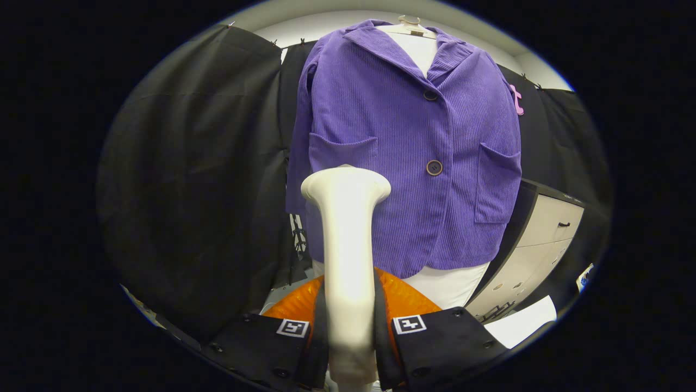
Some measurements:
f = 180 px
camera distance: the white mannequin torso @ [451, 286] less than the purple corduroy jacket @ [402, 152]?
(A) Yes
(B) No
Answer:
(B)
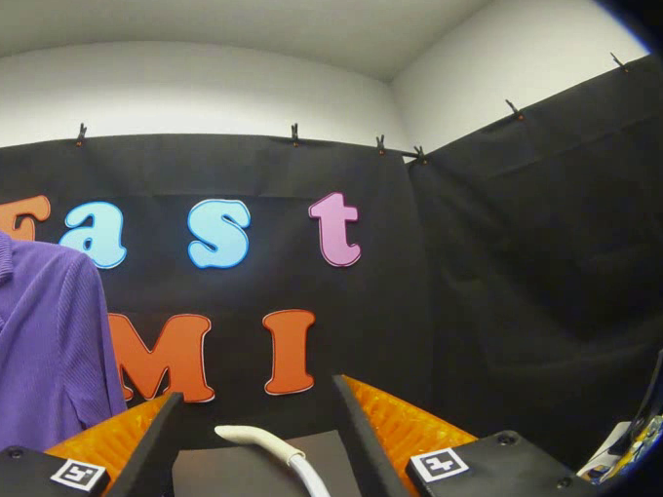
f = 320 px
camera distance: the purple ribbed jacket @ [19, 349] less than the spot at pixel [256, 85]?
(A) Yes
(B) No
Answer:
(A)
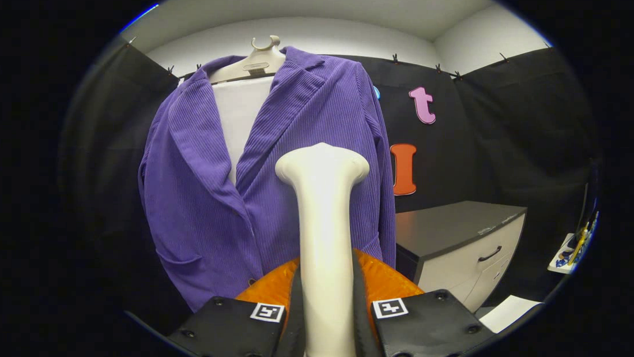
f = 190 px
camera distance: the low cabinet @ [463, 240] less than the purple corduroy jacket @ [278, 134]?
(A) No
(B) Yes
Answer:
(A)
